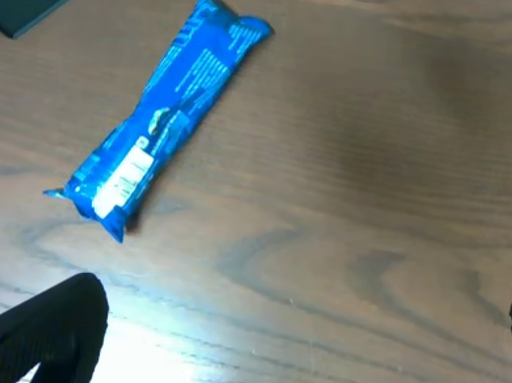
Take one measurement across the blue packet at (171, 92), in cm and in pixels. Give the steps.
Physical span ≈ 16.7 cm
Endpoints: (83, 216), (230, 11)
Span in pixels = √((230 − 83)² + (216 − 11)²) = 252 px
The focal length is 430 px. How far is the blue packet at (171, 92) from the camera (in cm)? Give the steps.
Distance from the camera = focal length × physical span ÷ span in pixels = 430 × 16.7 ÷ 252 = 28.5 cm
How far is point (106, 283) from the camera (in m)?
0.287
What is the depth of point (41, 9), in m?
0.322
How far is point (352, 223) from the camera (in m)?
0.310
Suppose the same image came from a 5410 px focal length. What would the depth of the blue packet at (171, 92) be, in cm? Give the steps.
Distance from the camera = focal length × physical span ÷ span in pixels = 5410 × 16.7 ÷ 252 = 358.5 cm
